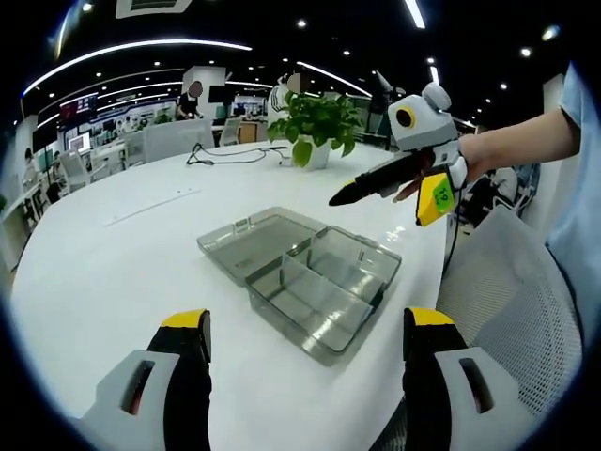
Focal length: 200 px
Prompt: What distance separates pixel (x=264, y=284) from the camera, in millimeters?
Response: About 211 millimeters

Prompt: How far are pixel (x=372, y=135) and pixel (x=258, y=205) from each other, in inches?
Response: About 73.8 inches

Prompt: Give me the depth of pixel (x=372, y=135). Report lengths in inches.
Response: About 73.3 inches

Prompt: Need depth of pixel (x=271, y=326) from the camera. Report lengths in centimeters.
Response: About 18.8 centimeters

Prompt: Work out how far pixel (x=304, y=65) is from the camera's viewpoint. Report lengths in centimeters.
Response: About 390.6 centimeters

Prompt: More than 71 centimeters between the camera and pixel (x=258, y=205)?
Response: Nope

